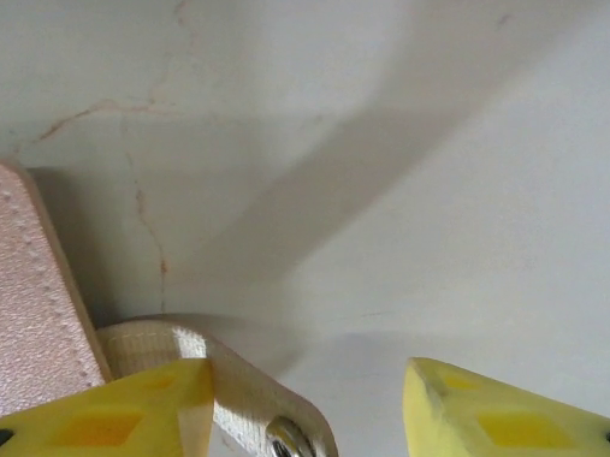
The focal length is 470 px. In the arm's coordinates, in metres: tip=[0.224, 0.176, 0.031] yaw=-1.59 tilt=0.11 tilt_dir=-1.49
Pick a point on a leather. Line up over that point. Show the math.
Leather: pixel (10, 345)
Where the gripper would land: (310, 383)
Gap right in the picture ≈ -0.063 m
Gap up in the picture ≈ 0.002 m
Picture right, in the arm's axes = (cos(yaw), sin(yaw)) = (cos(-1.59), sin(-1.59)) = (-0.019, -1.000)
Picture up, in the arm's axes = (-sin(yaw), cos(yaw)) = (1.000, -0.019)
Move = gap right × picture right + gap up × picture up = -0.063 × (-0.019, -1.000) + 0.002 × (1.000, -0.019) = (0.003, 0.063) m
Goal = tip + move = (0.224, 0.176) + (0.003, 0.063) = (0.227, 0.239) m
Distance to move = √(0.003² + 0.063²) = 0.063 m
Lined up before the move (within 0.02 m)? 0.063 ≥ 0.02, so no
